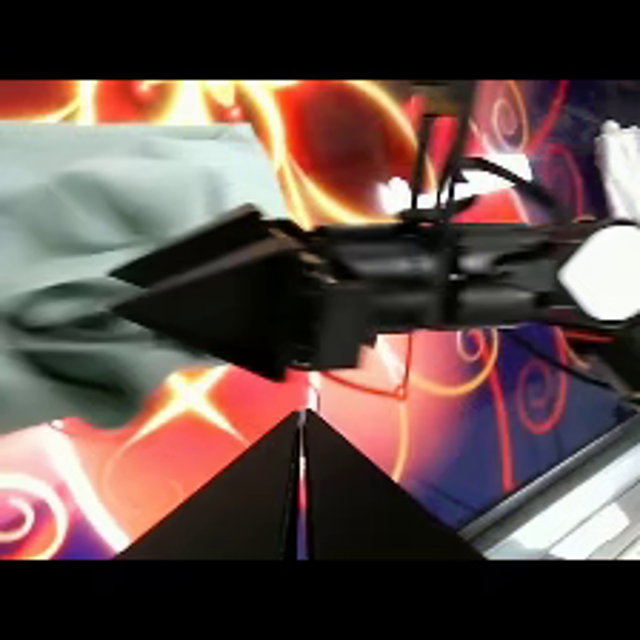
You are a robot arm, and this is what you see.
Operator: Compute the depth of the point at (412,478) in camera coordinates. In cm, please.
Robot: 64.2 centimetres.
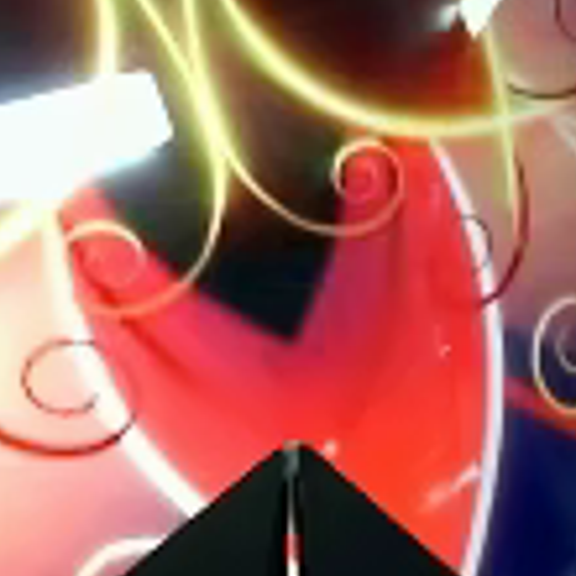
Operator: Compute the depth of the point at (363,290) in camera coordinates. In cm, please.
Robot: 57.3 centimetres.
